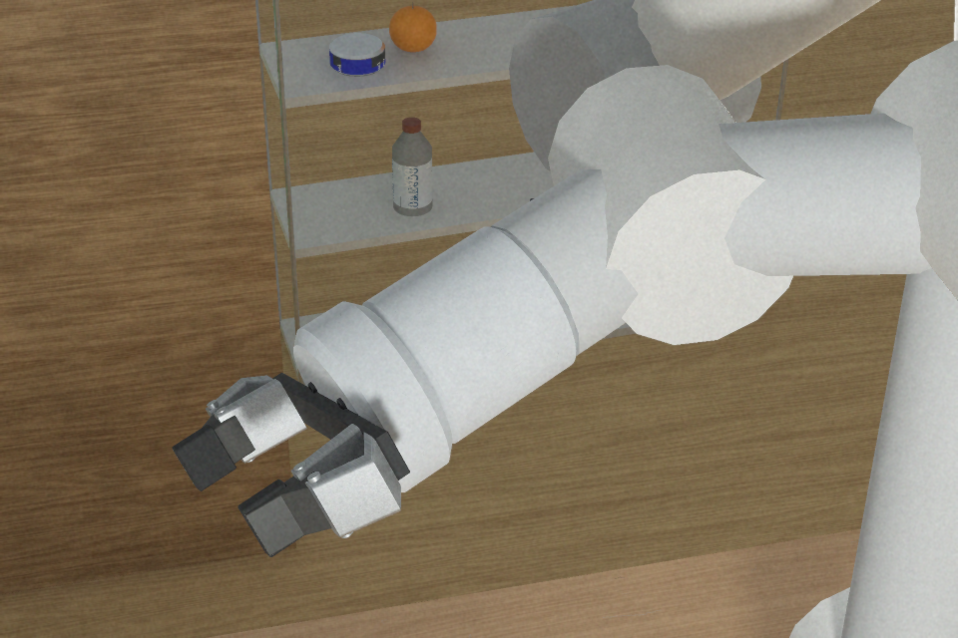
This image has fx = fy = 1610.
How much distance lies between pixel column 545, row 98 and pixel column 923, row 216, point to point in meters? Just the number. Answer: 0.260
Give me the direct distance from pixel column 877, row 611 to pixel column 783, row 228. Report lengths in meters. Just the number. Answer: 0.190
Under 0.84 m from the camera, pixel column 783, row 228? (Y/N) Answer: Y
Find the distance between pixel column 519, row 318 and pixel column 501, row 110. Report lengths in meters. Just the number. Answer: 2.953
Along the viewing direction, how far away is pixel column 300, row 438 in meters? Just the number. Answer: 2.606
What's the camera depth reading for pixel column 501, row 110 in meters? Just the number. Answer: 3.506
